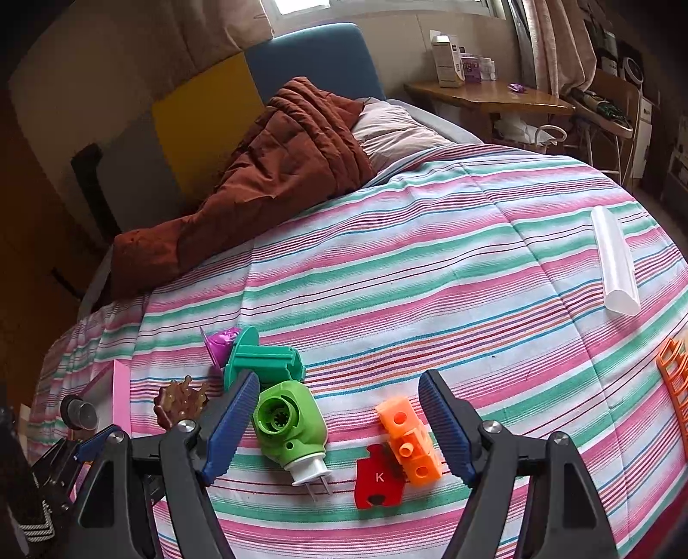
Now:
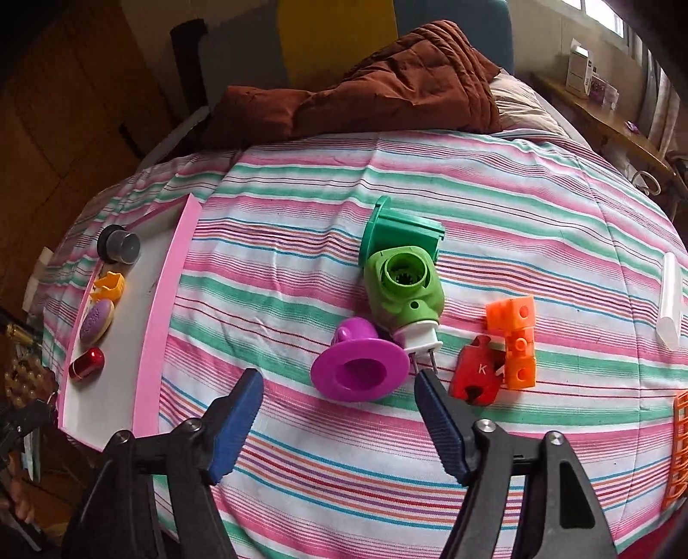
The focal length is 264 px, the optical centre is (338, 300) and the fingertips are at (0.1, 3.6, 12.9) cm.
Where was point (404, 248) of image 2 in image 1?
[267, 392]
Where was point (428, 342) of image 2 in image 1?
[313, 473]
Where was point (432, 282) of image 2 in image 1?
[302, 418]
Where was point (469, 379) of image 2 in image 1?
[369, 489]
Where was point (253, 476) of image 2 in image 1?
out of view
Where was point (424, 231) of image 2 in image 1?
[277, 363]
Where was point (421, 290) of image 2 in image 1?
[292, 430]
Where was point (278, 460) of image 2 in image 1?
out of view
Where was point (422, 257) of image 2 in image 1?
[284, 396]
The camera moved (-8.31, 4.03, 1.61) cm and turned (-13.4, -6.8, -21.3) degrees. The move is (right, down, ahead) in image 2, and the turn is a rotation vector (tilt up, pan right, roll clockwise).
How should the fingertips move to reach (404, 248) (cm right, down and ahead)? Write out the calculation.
Same point in image 1: (267, 392)
Lens distortion: small
Corrected for the turn = (267, 392) rotated by (13.4, 6.8, 21.3) degrees = (286, 303)
Shift in x = 286 − 404 = -118 px
Pixels from centre = 286 − 338 = -52 px
Depth = (focal length × move right − pixels from centre × move ahead) ÷ shift = (264 × (-8.31) − (-52) × 1.61) ÷ (-118) = (-2193.84 − (-83.72)) ÷ (-118) = -2110.12 ÷ (-118) = 17.9 cm
Right of the camera ≈ 4.7 cm
Down from the camera ≈ -3.6 cm
Offset = (right, down, depth) − fingertips = (4.7, -3.6, 17.9) − (0.1, 3.6, 12.9) = (4.6, -7.2, 5.0) cm
Would closing now pinch that exact spot? no
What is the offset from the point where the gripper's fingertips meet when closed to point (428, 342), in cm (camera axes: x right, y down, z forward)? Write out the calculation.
Same point in image 1: (313, 473)
Lens distortion: too large to triangulate
Estimated depth ≈ 15.2 cm
Right of the camera ≈ 5.5 cm
Down from the camera ≈ 2.6 cm
Offset = (right, down, depth) − fingertips = (5.5, 2.6, 15.2) − (0.1, 3.6, 12.9) = (5.4, -1.0, 2.3) cm
Would closing now pinch that exact spot? no
